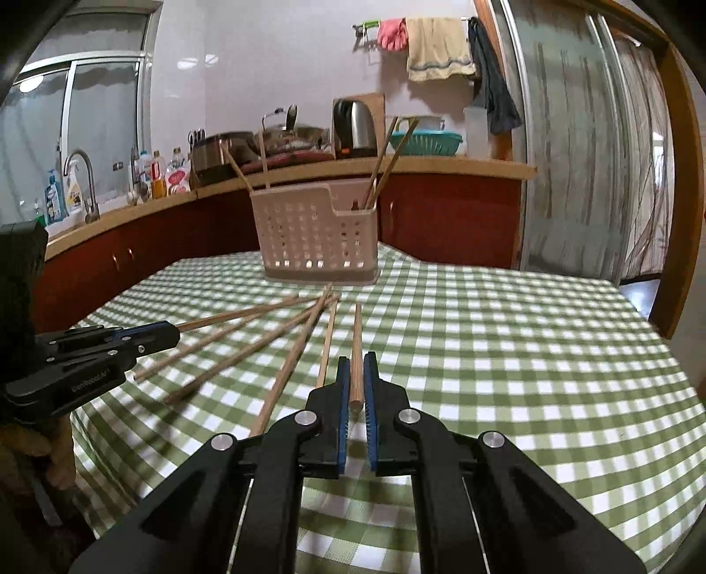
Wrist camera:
Input: depth of the point at (x=393, y=443)
Output: Approx. 2.7 inches.
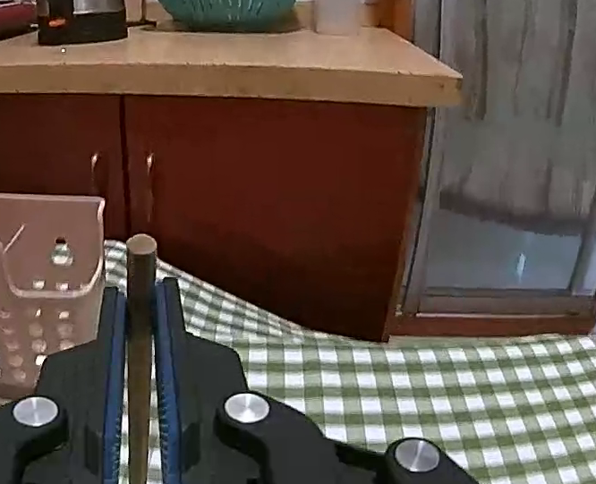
Input: depth of the point at (x=452, y=52)
Output: Approx. 48.8 inches.
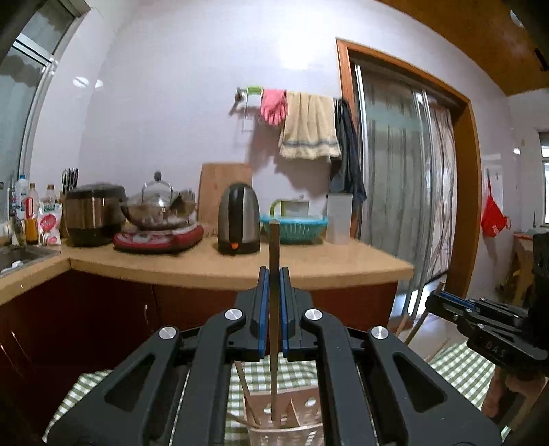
Input: depth of the point at (x=339, y=227)
Output: Approx. 34.2 inches.
